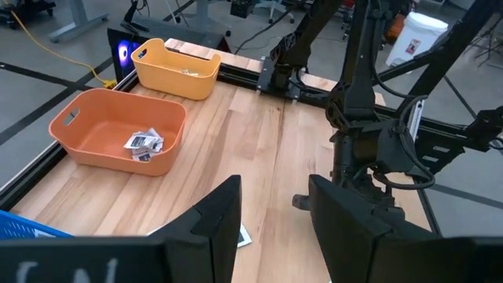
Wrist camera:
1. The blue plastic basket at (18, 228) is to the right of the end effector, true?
No.
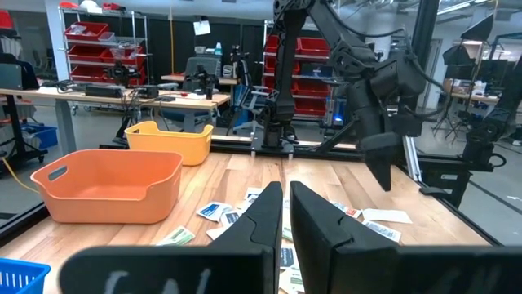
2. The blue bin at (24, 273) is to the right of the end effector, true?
No.
